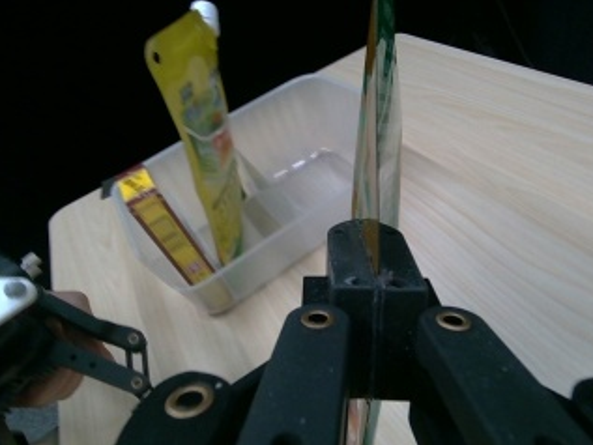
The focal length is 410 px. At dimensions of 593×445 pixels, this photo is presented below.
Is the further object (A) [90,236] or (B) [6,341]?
(A) [90,236]

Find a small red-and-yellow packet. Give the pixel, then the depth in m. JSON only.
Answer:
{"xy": [161, 227], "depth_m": 0.294}

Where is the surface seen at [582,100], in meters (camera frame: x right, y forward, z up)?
(0.298, 0.404, 0.128)

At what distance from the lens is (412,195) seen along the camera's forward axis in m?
0.386

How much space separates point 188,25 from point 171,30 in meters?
0.031

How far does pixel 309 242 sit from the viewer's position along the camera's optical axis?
1.178ft

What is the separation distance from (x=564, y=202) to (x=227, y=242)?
0.280 m

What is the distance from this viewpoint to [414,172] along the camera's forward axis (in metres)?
0.407

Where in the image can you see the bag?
[376, 139]

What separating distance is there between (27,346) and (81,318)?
0.99 inches

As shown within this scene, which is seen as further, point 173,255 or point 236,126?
point 236,126

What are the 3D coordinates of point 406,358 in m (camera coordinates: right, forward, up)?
(0.022, 0.079, -0.027)

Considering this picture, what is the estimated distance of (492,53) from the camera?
1.372 metres

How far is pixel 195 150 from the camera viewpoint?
0.272m

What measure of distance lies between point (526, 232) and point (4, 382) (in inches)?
13.69

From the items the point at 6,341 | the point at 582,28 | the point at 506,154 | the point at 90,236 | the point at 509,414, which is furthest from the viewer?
the point at 582,28

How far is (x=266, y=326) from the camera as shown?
332mm

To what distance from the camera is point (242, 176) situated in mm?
447

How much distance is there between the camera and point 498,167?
1.230ft
